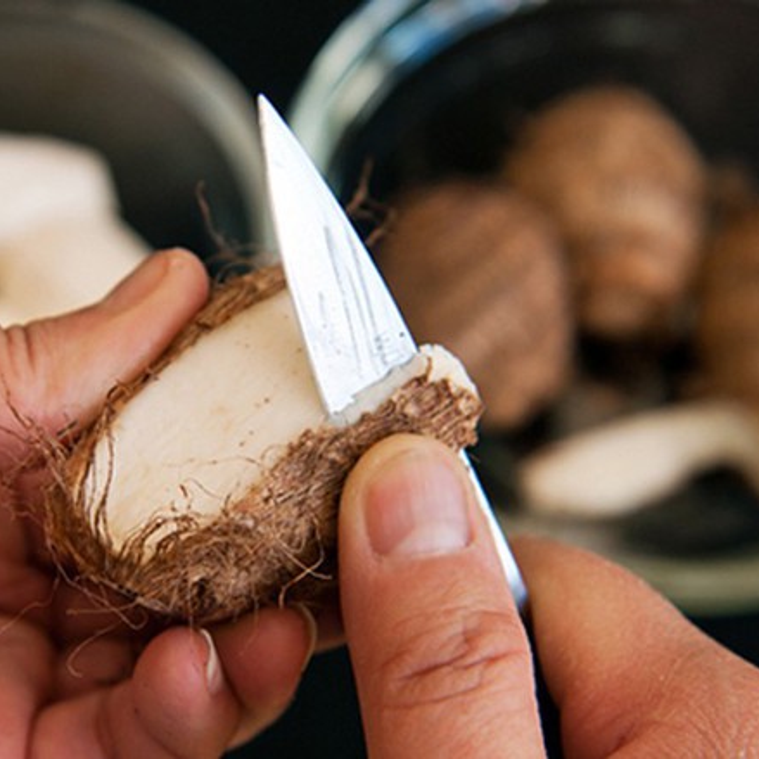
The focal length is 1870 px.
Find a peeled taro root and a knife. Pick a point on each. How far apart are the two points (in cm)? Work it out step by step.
Peeled taro root: at (230, 462), depth: about 26.4 cm
Knife: at (341, 296), depth: about 25.5 cm
Gap across the image: about 2.8 cm
Depth gap = 26.4 - 25.5 = 0.9 cm
Total distance = sqrt(gap across the image^2 + depth gap^2) = sqrt(2.8^2 + 0.9^2) = 2.9 cm
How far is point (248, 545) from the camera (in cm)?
26.2
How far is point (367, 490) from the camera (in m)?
0.259
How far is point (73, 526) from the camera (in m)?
0.268
